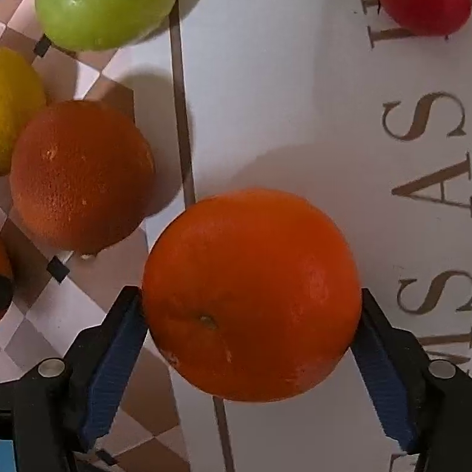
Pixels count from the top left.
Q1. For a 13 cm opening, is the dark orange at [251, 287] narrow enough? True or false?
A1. True

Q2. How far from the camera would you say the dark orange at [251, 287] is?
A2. 8.3 cm

